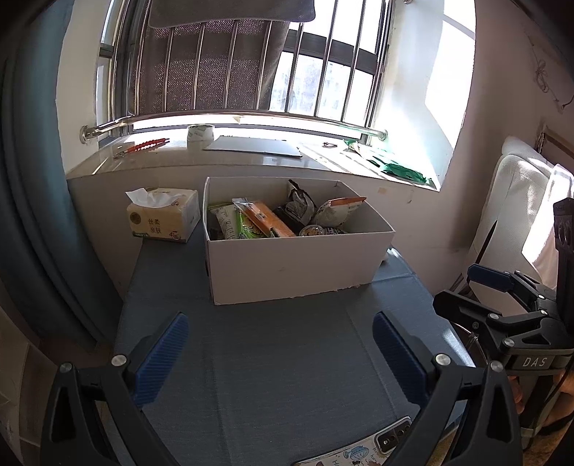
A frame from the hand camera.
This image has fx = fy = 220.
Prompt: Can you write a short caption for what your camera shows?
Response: An open bin of packaged items sits on a dark table beside a bright window with metal bars.

Prompt: Taking depth into account, what's the distance between the point at (x=459, y=357) and the point at (x=211, y=191)?
Response: 57 cm

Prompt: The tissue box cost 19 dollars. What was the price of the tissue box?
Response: 19 dollars

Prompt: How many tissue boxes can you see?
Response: One

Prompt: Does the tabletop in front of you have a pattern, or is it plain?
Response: The tabletop is a plain, smooth dark grey without a pattern.

